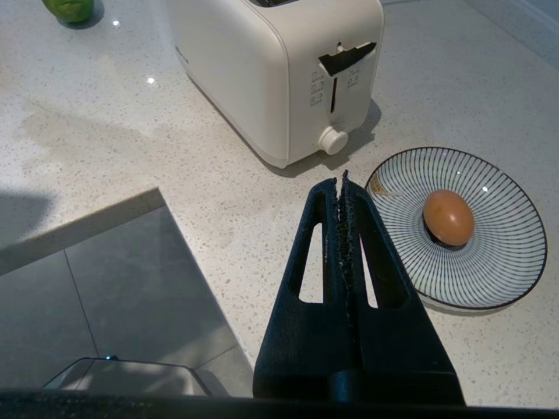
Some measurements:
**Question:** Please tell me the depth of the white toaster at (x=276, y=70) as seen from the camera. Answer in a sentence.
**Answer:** The camera sees the white toaster at (x=276, y=70) at a depth of 29.4 centimeters.

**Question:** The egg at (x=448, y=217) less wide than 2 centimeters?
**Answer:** nope

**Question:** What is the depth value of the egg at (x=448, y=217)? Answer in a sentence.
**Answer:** The distance between the camera and the egg at (x=448, y=217) comes out to 35.9 centimeters.

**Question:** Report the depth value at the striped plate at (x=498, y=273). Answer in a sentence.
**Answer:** The distance between the camera and the striped plate at (x=498, y=273) comes out to 36.3 centimeters.

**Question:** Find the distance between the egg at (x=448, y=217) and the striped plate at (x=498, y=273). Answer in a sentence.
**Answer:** The distance from the egg at (x=448, y=217) to the striped plate at (x=498, y=273) is 7.5 centimeters.

